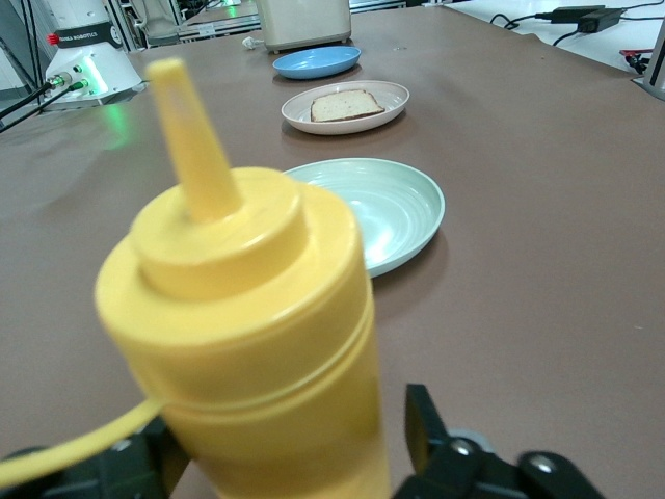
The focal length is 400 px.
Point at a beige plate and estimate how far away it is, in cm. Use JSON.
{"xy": [300, 111], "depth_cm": 64.4}
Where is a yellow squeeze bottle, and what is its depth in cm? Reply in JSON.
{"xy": [250, 342], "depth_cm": 7.0}
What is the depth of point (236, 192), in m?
0.084
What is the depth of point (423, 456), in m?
0.121
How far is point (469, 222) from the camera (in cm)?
36.8
